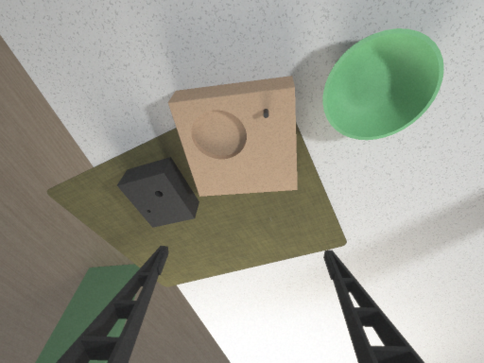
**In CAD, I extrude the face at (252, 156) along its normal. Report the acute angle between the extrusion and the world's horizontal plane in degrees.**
90°

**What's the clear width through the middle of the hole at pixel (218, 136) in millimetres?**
51 millimetres

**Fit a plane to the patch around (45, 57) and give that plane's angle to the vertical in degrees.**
90°

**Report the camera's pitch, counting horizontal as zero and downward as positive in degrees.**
50°

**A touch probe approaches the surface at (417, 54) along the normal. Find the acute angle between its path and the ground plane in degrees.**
34°

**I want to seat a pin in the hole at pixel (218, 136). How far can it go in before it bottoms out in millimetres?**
6 millimetres

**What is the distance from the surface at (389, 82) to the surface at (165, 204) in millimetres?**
250 millimetres

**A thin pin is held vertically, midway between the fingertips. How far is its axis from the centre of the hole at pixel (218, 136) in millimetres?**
38 millimetres

